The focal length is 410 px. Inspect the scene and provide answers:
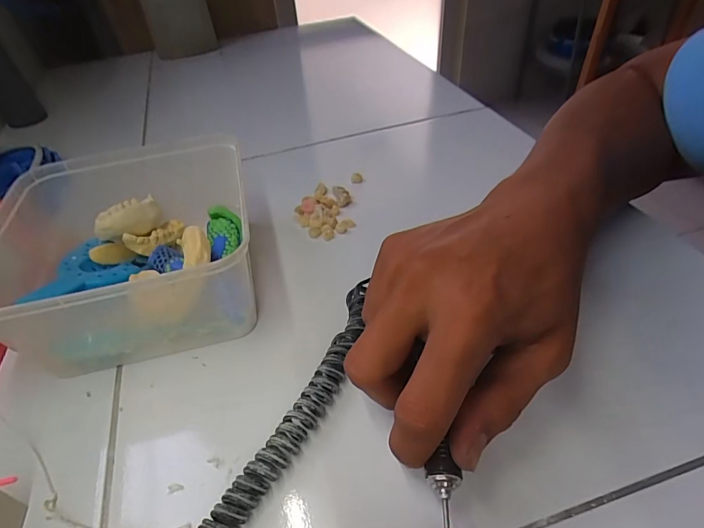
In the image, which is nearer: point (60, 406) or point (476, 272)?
point (476, 272)

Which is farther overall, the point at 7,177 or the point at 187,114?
the point at 187,114

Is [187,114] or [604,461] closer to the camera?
[604,461]

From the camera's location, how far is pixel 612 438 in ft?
0.674

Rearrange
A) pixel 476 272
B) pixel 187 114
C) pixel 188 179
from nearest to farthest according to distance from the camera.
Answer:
pixel 476 272
pixel 188 179
pixel 187 114

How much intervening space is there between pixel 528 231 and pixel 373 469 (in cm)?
14.0

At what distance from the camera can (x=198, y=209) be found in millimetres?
386

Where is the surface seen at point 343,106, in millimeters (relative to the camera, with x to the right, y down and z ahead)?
(-20, -354, 984)

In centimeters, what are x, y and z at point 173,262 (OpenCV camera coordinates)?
(-12.9, 0.0, 29.7)

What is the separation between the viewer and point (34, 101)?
0.553m

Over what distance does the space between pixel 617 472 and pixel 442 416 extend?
10.7 cm

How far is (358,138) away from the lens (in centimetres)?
47.8

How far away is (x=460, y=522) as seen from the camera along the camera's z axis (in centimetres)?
17.9

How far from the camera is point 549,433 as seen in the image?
0.681 feet

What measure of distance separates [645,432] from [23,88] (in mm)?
726

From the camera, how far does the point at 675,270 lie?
28.9 centimetres

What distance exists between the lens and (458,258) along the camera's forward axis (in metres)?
0.183

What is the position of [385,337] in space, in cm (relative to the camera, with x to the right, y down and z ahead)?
(1.5, 3.4, 18.6)

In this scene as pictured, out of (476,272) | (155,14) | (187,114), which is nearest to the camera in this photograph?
(476,272)

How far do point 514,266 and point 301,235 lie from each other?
20.3 cm

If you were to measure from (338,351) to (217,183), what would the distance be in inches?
8.06

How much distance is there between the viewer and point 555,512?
0.181m
